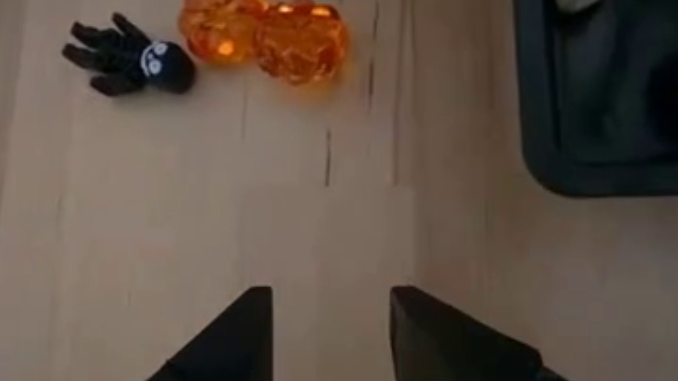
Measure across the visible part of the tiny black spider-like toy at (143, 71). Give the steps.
Real span ≈ 3.5 cm
Endpoints: (72, 32), (184, 94)
Span in the image = √((184 - 72)² + (94 - 32)²) = 128 px
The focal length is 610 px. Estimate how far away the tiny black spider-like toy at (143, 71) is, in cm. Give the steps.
Distance from the camera = focal length × real span / span in the image = 610 × 3.5 / 128 = 16.7 cm
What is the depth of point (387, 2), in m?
0.155
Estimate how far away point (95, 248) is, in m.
0.160
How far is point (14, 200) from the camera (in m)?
0.168
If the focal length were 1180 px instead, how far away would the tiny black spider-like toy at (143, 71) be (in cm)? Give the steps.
Distance from the camera = focal length × real span / span in the image = 1180 × 3.5 / 128 = 32.3 cm
